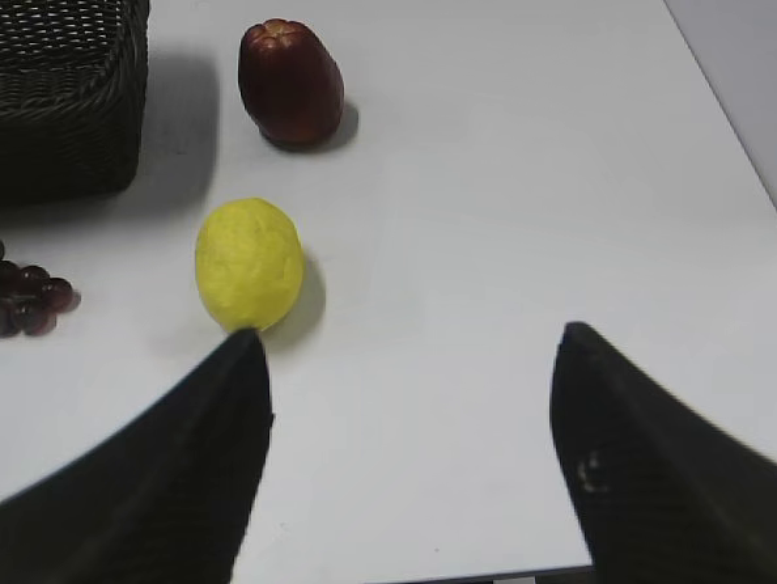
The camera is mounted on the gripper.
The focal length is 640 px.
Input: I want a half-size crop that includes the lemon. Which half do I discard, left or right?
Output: Right.
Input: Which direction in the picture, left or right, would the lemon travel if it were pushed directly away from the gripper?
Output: Left.
